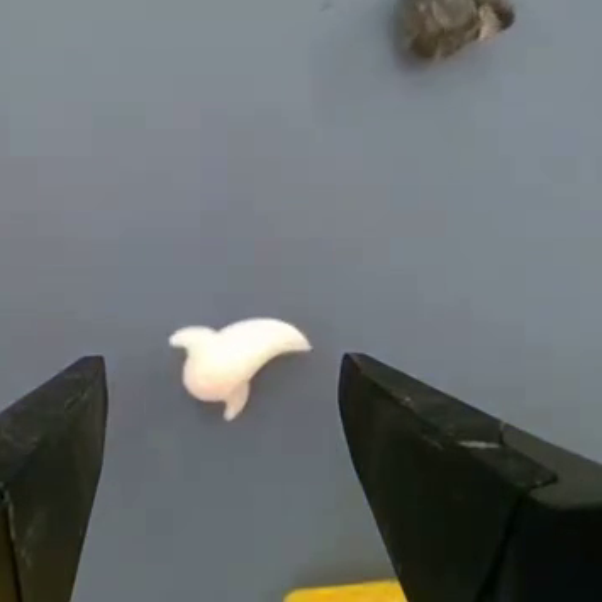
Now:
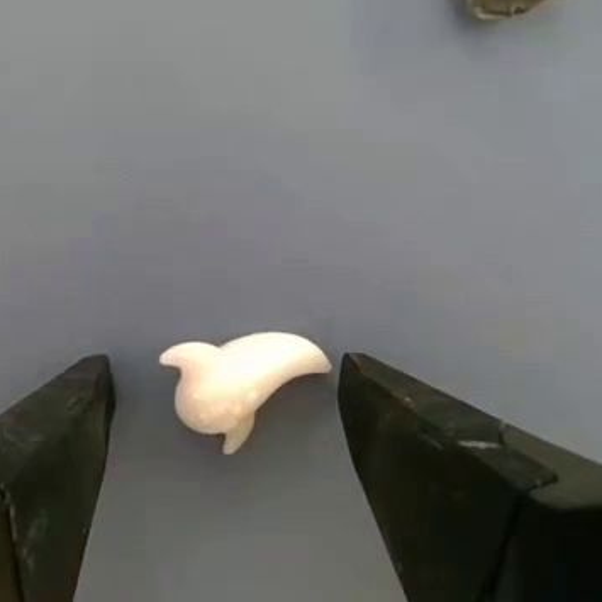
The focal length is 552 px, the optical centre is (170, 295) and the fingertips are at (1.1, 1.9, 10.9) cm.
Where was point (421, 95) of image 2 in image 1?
[374, 122]
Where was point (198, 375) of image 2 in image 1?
[201, 353]
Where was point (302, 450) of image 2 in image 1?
[289, 415]
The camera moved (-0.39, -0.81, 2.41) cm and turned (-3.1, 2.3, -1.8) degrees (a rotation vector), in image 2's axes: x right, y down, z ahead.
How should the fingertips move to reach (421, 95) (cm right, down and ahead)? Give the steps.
Same point in image 1: (374, 122)
Lens distortion: small
Without the rotation = (374, 122) rotated by (3.1, -2.3, 1.8) degrees = (358, 98)
Parallax in x = 358 - 421 = -63 px
Pixels from centre = 358 - 170 = 188 px
Depth = (focal length × move right - pixels from centre × move ahead) / parallax = (552 × (-0.39) - 188 × 2.41) / (-63) = (-215.28 - 453.08) / (-63) = -668.36 / (-63) = 10.6 cm
Right of the camera = (x - centre x) × depth / focal length = (421 - 170) × 10.6 / 552 = 4.8 cm
Down from the camera = (y - centre y) × depth / focal length = (95 - 295) × 10.6 / 552 = -3.8 cm
From the fingertips = (right, down, depth) - fingertips = (4.8, -3.8, 10.6) - (1.1, 1.9, 10.9) = (3.7, -5.7, -0.3) cm
Would the fingertips close on that exact spot? no
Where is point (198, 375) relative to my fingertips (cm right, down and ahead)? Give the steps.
Same point in image 1: (201, 353)
Lens distortion: small
Without the rotation = (201, 353) rotated by (3.1, -2.3, 1.8) degrees = (177, 323)
Parallax in y = 323 - 375 = -52 px
Pixels from centre = 323 - 295 = 28 px
Depth = (focal length × move down - pixels from centre × move ahead) / parallax = (552 × (-0.81) - 28 × 2.41) / (-52) = (-447.12 - 67.48) / (-52) = -514.6 / (-52) = 9.9 cm
Right of the camera = (x - centre x) × depth / focal length = (198 - 170) × 9.9 / 552 = 0.5 cm
Down from the camera = (y - centre y) × depth / focal length = (375 - 295) × 9.9 / 552 = 1.4 cm
From the fingertips = (right, down, depth) - fingertips = (0.5, 1.4, 9.9) - (1.1, 1.9, 10.9) = (-0.6, -0.5, -1.0) cm
Would the fingertips close on that exact spot? yes
